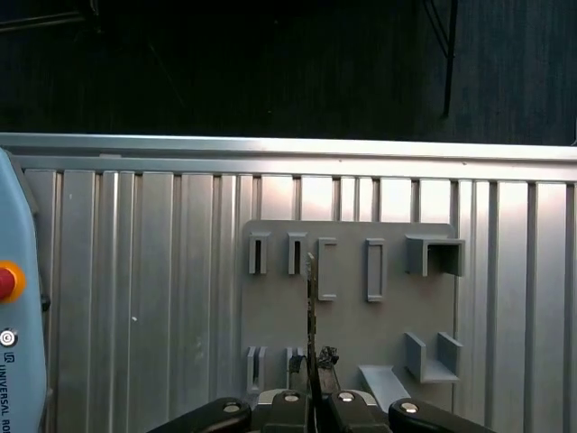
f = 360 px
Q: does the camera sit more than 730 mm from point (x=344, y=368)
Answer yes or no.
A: no
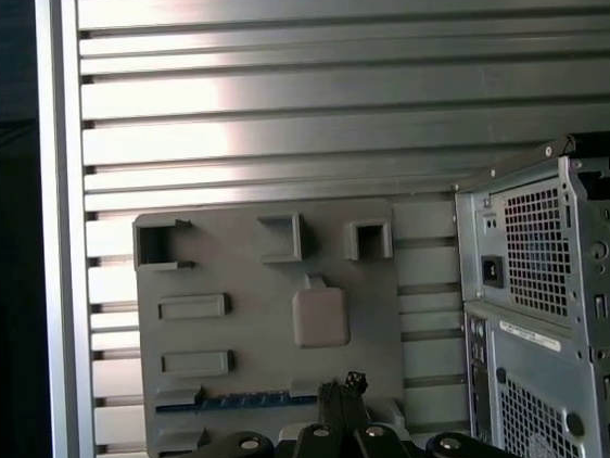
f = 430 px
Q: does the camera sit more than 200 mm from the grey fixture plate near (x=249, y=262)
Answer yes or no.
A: yes
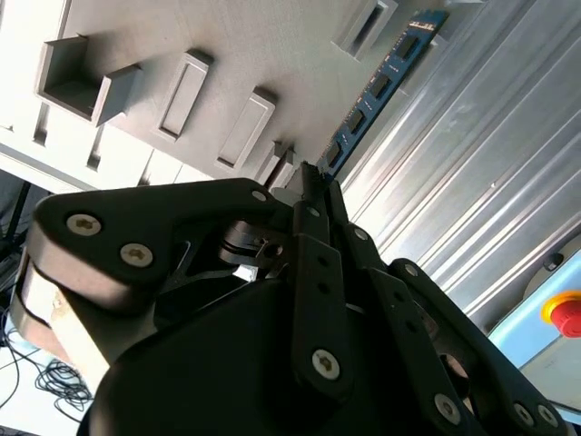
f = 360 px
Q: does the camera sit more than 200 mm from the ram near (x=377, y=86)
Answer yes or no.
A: no
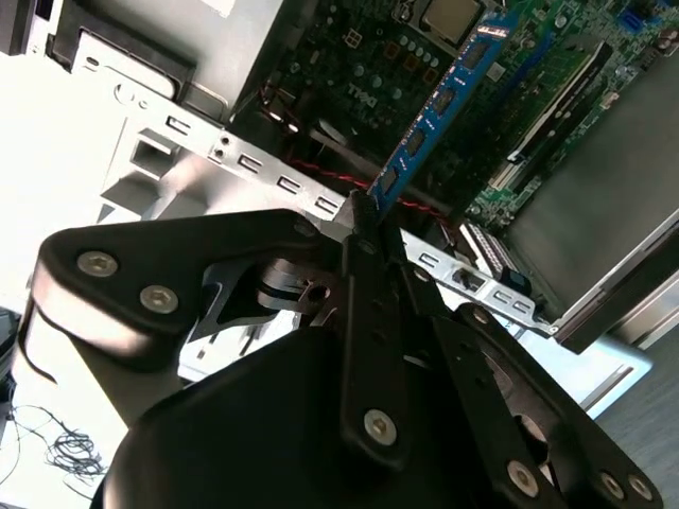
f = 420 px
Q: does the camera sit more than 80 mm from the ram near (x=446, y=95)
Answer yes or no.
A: yes
